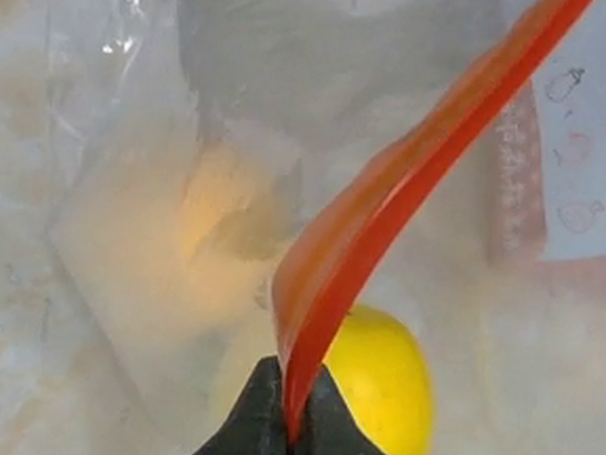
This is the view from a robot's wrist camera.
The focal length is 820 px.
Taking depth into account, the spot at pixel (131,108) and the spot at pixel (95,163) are 35 mm apart.
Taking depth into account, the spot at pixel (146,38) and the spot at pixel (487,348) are 236 mm apart.
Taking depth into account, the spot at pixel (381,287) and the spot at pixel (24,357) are 175 mm apart.
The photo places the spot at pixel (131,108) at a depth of 410 mm.
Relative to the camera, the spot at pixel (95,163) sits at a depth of 396 mm.
